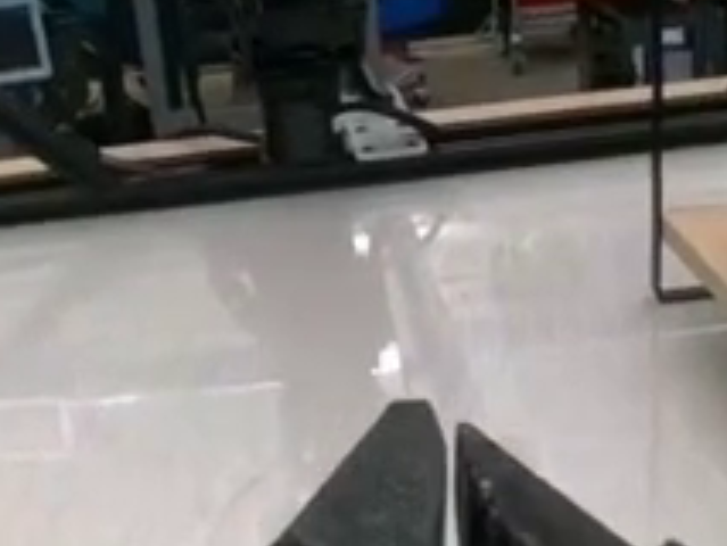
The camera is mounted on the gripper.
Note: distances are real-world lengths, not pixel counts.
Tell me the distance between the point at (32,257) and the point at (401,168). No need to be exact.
19 cm
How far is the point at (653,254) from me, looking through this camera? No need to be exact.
47 cm
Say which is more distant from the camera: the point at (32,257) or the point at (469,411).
The point at (32,257)
